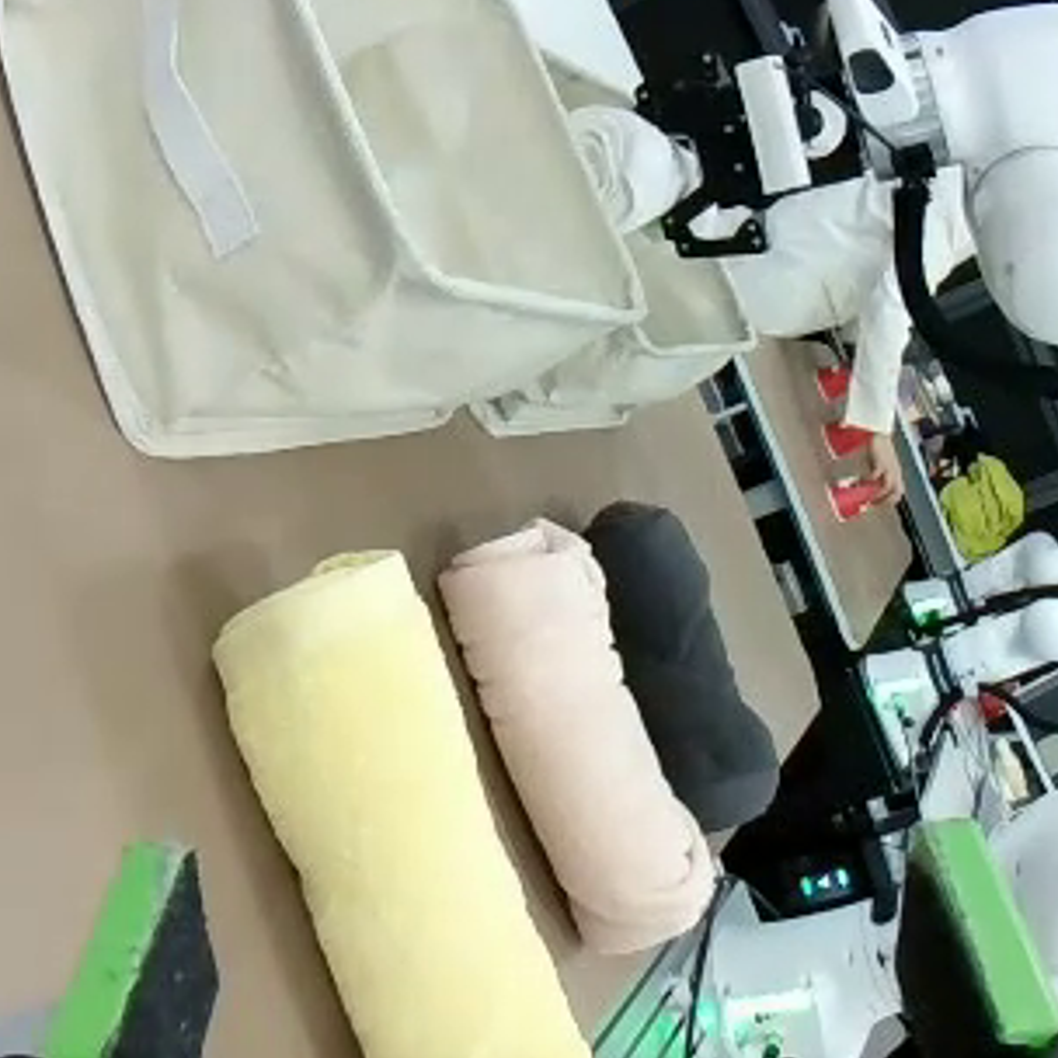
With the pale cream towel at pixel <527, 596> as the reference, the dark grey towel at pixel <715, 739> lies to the right in the picture.
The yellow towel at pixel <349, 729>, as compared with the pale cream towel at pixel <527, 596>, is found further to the left in the image.
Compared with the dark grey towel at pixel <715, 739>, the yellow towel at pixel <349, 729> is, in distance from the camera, closer.
